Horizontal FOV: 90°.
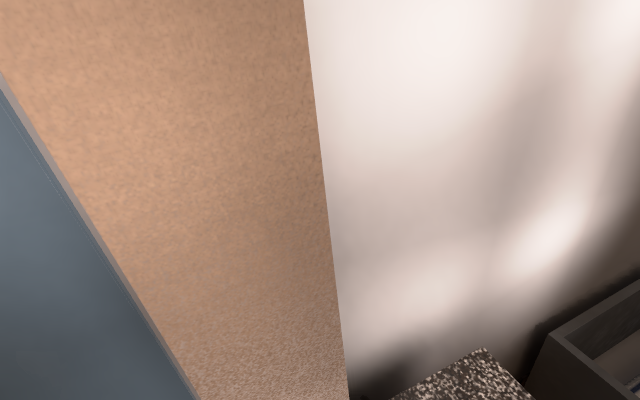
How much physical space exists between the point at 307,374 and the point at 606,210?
3.170 feet

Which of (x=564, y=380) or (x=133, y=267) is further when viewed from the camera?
(x=564, y=380)

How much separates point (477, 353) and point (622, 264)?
949 mm

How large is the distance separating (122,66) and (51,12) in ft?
0.139

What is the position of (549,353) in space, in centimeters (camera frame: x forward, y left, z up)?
(105.8, -75.2, -50.3)

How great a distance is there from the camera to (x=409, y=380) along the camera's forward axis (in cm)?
90.7

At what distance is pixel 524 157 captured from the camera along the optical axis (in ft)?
2.100

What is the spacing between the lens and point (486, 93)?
518 mm

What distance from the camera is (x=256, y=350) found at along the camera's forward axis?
40.5 centimetres

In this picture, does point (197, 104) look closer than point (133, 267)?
Yes

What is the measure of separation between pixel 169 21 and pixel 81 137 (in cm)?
10.1

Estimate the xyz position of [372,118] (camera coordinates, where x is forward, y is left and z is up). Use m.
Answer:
(0.452, -0.074, 0.114)

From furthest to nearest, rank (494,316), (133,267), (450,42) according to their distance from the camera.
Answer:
(494,316) → (450,42) → (133,267)

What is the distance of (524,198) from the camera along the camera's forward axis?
0.710 metres

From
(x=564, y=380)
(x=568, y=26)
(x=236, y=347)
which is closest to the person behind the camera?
(x=236, y=347)

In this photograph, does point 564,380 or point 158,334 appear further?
point 564,380

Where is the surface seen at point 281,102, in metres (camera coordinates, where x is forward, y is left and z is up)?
(0.271, 0.032, 0.082)

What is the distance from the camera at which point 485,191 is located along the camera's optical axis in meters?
0.640

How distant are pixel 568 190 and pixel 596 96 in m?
0.229

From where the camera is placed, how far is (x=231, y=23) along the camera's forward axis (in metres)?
0.230

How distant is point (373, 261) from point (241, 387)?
0.298 m

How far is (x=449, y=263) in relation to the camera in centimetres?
70.9

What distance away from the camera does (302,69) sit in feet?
0.871
